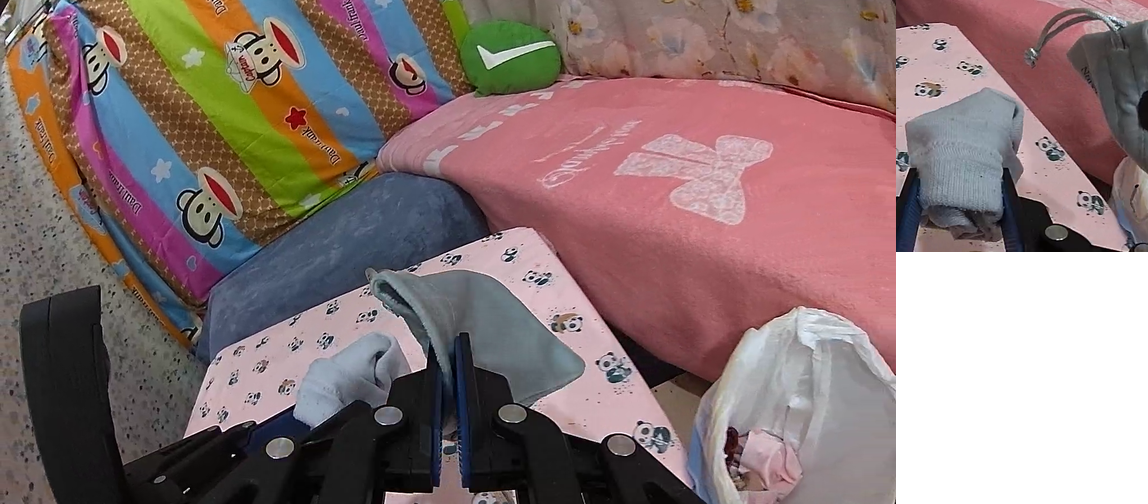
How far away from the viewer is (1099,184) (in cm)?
55.8

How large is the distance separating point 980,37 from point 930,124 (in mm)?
442

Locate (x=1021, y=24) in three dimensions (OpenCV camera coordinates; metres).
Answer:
(0.002, -0.165, 0.468)

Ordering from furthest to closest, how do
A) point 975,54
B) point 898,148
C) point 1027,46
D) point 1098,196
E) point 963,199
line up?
point 1027,46, point 975,54, point 1098,196, point 898,148, point 963,199

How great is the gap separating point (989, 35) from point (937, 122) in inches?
16.89

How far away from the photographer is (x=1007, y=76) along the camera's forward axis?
53.8cm

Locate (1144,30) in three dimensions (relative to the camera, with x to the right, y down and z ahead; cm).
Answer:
(4.5, -3.2, 9.6)

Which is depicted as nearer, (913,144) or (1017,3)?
(913,144)

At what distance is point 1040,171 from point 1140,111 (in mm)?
228

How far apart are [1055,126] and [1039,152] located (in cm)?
20.0

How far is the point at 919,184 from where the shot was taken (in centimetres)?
9.7

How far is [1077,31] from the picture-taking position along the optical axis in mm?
460

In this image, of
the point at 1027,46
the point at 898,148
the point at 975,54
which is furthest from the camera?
the point at 1027,46

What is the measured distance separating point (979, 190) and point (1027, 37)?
1.348 feet

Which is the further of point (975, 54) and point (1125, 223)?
point (975, 54)

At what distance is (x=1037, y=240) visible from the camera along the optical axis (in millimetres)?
81

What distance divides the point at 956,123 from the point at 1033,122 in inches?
10.70

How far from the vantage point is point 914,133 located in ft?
0.355

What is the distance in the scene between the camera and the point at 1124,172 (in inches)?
14.30

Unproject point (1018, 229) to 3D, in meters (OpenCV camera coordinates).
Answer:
(0.000, 0.030, 0.082)

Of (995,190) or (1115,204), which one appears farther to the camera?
(1115,204)

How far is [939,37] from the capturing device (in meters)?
0.449

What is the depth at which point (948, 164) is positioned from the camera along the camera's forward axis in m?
0.097
